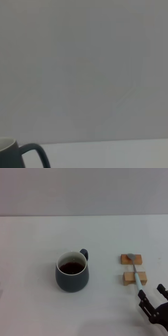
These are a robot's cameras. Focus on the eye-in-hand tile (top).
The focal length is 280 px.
1. Tell me how far into the scene the spot at pixel (x=162, y=23) sits, measured from the camera. Answer in centimeters.
49.5 centimeters
2. I'm checking: the spot at pixel (x=7, y=167) further than 20 centimeters from the camera?
yes
3. The spot at pixel (x=128, y=78) vs the spot at pixel (x=18, y=121), which is nearer the lens?
the spot at pixel (x=128, y=78)
4. Determine whether the spot at pixel (x=70, y=80) is located at a distance greater than 30 centimeters from the camera.
yes
5. The spot at pixel (x=7, y=167) from the spot at pixel (x=162, y=23), distance? Answer in centimeters.
35.6 centimeters
